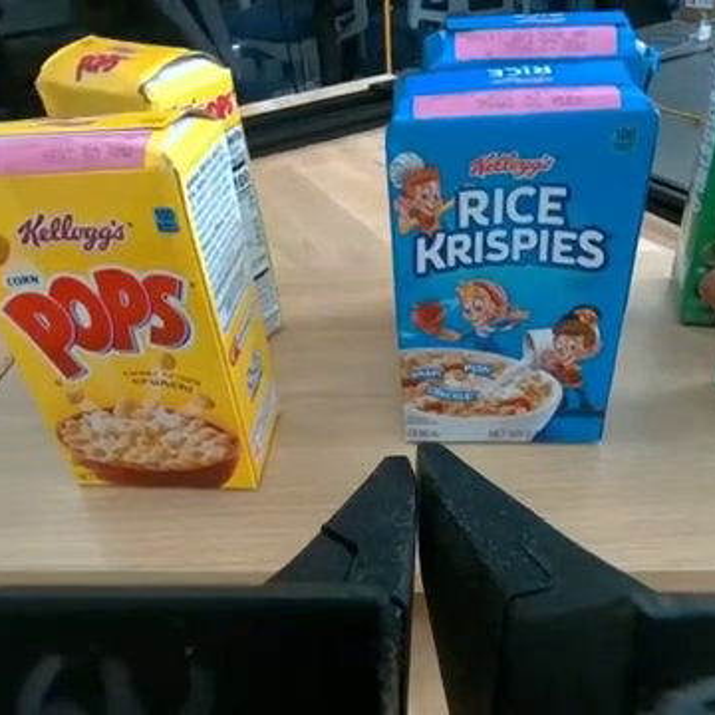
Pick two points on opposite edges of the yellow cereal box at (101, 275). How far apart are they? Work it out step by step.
Physical span: about 12.5 cm
Edges: (69, 120), (144, 484)
Span in the image = sqrt((144 - 69)^2 + (484 - 120)^2) = 372 px
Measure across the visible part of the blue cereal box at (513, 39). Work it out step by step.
Physical span: about 7.0 cm
Edges: (436, 33), (652, 51)
Span in the image = sqrt((652 - 436)^2 + (51 - 33)^2) = 217 px
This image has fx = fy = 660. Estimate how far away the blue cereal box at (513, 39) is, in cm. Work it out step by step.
Depth = focal length * physical span / span in the image = 660 * 7.0 / 217 = 21.3 cm
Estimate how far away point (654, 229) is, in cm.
46.0
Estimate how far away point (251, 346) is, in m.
0.229
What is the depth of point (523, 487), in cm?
22.9
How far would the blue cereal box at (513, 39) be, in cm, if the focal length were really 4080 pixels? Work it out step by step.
Depth = focal length * physical span / span in the image = 4080 * 7.0 / 217 = 131.6 cm
